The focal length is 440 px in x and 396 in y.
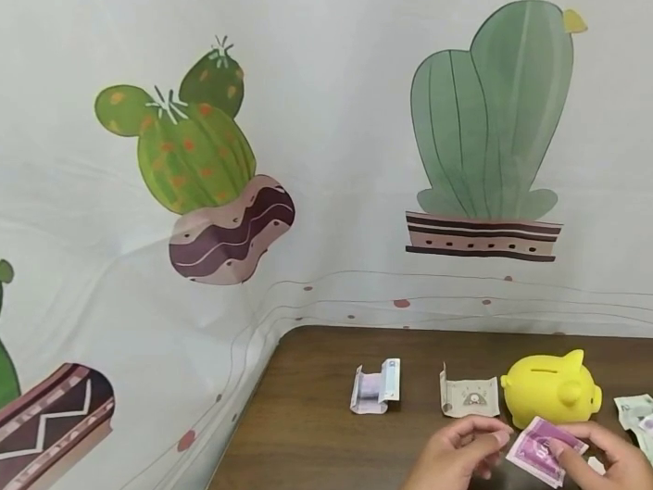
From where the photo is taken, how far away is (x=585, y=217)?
46.2 cm

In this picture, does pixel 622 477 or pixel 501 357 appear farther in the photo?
pixel 501 357

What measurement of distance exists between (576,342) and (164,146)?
1.972 ft

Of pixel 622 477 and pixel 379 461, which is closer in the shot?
pixel 622 477

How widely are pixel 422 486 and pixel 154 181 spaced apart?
401mm

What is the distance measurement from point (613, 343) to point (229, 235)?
1.845 feet

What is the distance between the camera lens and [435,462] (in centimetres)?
38.9

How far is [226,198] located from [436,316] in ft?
1.139

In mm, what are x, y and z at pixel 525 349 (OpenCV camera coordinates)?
(299, 176, 622)

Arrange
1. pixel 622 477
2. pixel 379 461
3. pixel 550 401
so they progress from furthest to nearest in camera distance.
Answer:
pixel 379 461, pixel 550 401, pixel 622 477

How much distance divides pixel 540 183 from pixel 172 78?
357 mm

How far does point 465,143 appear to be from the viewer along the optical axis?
44.7 cm

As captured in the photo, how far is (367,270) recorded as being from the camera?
62.3 cm

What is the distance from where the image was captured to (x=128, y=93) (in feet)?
1.423

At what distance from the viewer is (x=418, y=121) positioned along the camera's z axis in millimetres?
453

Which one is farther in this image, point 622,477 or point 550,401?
point 550,401

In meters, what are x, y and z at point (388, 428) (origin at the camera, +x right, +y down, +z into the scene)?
(0.078, 0.271, 0.570)

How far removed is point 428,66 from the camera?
16.15 inches

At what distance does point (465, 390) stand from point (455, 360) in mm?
56

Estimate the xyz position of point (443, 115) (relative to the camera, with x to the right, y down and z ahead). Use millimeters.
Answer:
(115, -143, 437)

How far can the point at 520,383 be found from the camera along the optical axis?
19.20 inches

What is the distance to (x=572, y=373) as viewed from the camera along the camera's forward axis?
461 millimetres

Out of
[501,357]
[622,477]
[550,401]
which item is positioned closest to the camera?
[622,477]
